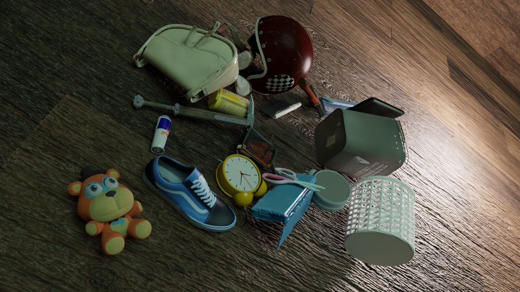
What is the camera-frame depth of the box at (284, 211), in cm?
95.5
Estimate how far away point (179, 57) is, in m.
0.856
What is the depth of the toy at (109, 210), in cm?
70.9
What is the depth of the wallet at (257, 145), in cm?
100.8
